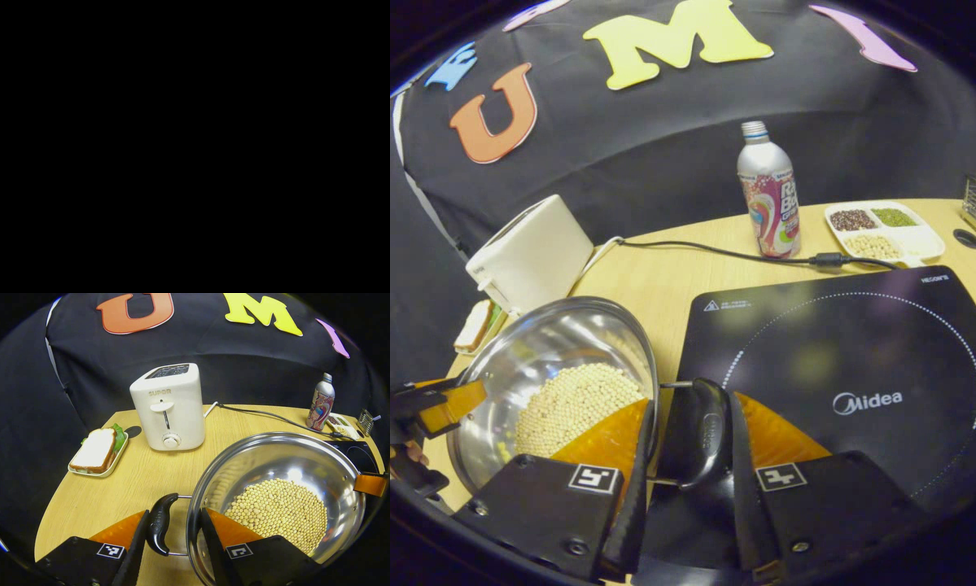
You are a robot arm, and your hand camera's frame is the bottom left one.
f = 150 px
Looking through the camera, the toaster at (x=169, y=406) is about 22.2 centimetres away.
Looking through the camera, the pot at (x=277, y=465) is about 20.9 centimetres away.
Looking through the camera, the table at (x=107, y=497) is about 21.1 centimetres away.
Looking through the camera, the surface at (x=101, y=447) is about 27.2 centimetres away.
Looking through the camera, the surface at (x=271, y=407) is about 44.4 centimetres away.
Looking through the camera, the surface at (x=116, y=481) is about 24.3 centimetres away.
